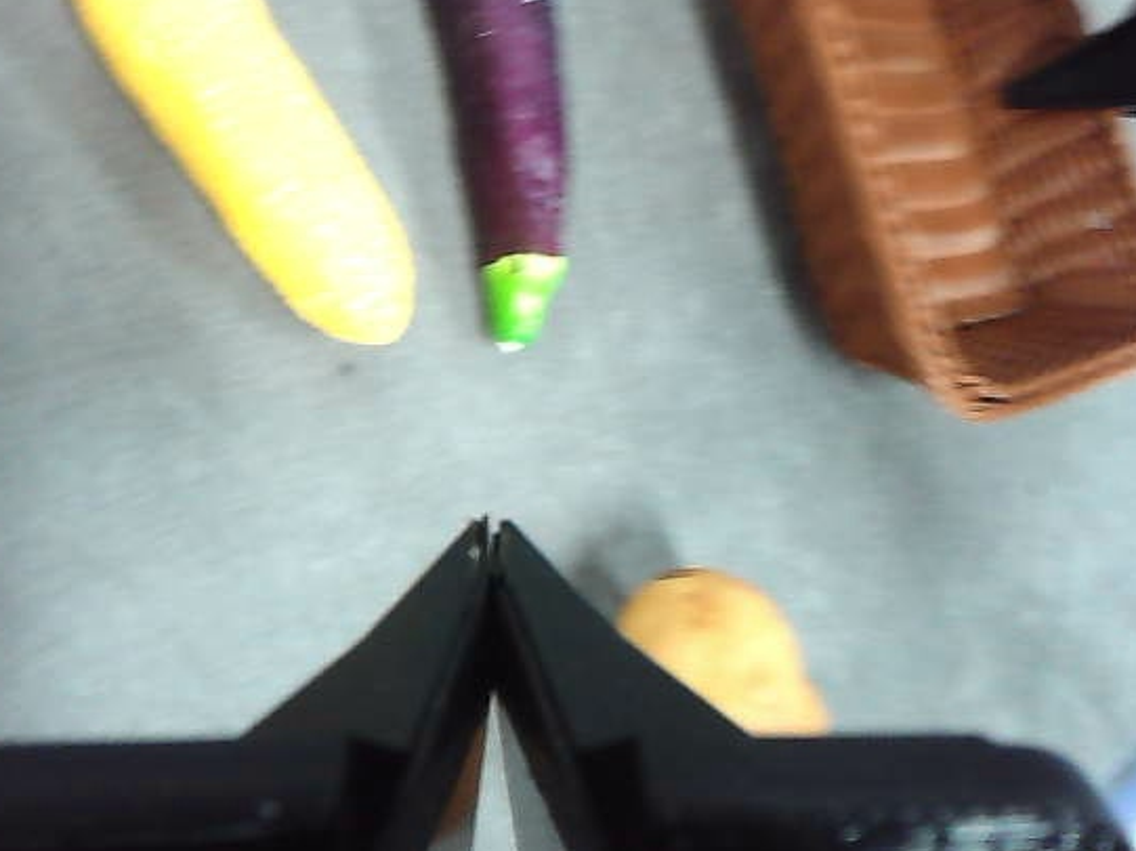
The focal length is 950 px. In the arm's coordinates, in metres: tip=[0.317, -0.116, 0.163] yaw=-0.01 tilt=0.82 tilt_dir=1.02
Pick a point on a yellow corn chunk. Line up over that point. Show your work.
Yellow corn chunk: at (177, 22)
Going straight down, the gripper lands at: (224, 616)
Gap right in the image ≈ -0.034 m
Gap up in the image ≈ 0.147 m
Image right, in the arm's axes = (cos(yaw), sin(yaw)) = (cos(-0.01), sin(-0.01)) = (1.000, -0.010)
Image up, in the arm's axes = (-sin(yaw), cos(yaw)) = (0.010, 1.000)
Move = gap right · image right + gap up · image up = -0.034 · (1.000, -0.010) + 0.147 · (0.010, 1.000) = (-0.033, 0.147) m
New position = tip + move = (0.317, -0.116) + (-0.033, 0.147) = (0.284, 0.031) m
Length of the move = √((-0.033)² + 0.147²) = 0.151 m
Lined up already (within 0.02 m)? 0.151 ≥ 0.02, so no
